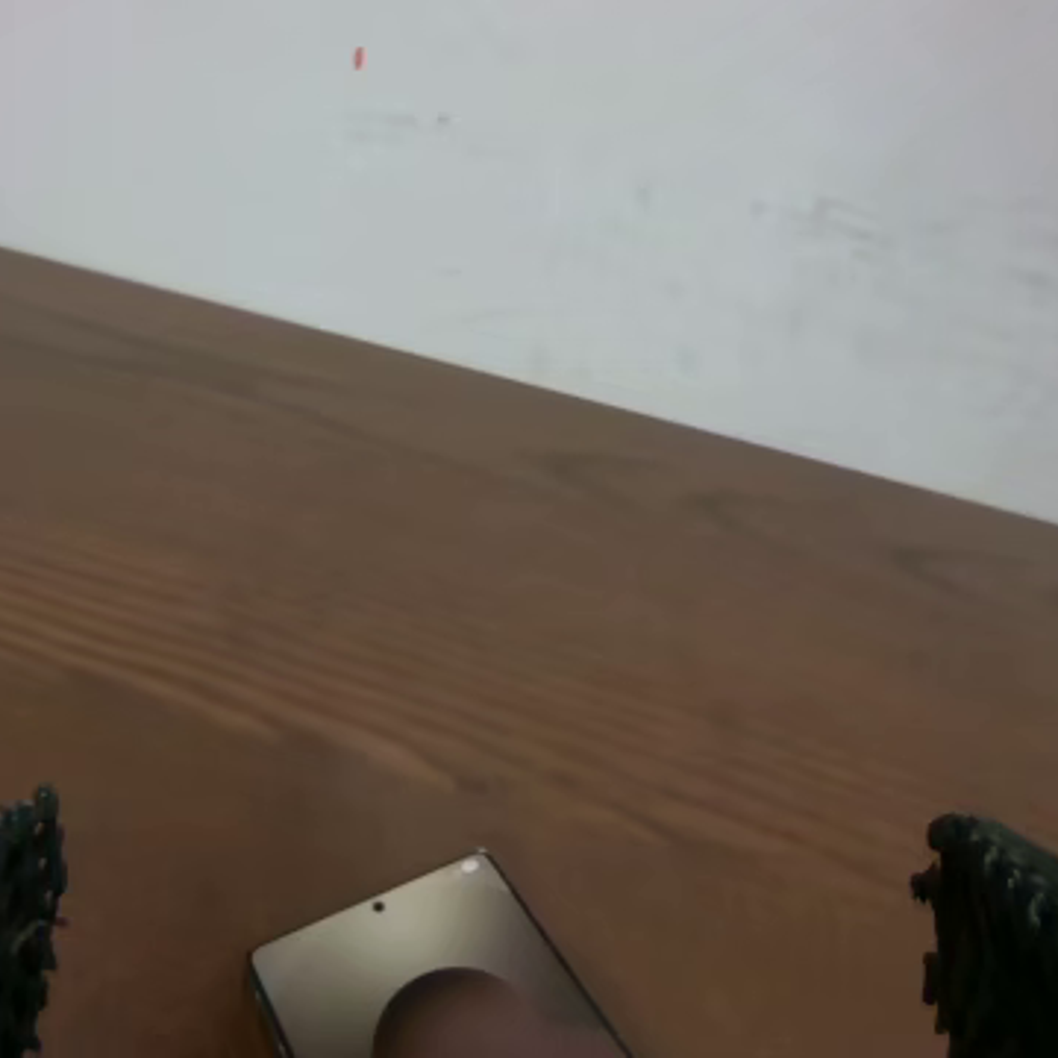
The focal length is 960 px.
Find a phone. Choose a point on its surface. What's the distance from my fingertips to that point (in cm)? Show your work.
Where the fingertips would meet: at (506, 869), depth ≈ 9.5 cm
Phone: at (427, 974), depth ≈ 25.2 cm
Forward = object depth − fingertip depth = 25.2 − 9.5 = 15.7 cm
Right of the fingertips ≈ -2.2 cm
Down from the fingertips ≈ 8.3 cm
Total distance = √(forward² + right² + down²) = √(15.7² + (-2.2)² + 8.3²) = 17.9 cm
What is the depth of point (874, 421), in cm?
60.0
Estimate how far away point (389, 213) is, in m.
0.569
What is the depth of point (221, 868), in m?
0.275
